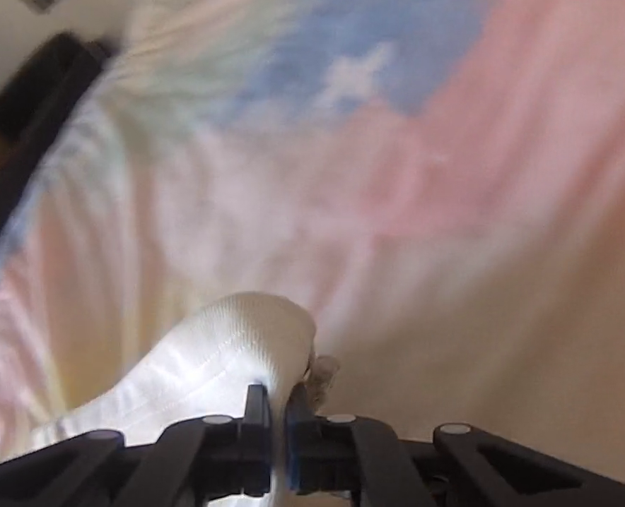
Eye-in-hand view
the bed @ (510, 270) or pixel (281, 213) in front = the bed @ (510, 270)
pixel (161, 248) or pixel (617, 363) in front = pixel (617, 363)
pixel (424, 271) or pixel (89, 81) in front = pixel (424, 271)
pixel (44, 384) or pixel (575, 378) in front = pixel (575, 378)
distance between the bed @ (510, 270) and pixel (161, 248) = 259 mm
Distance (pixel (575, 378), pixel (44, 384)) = 360 mm
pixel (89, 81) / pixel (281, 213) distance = 1076 mm
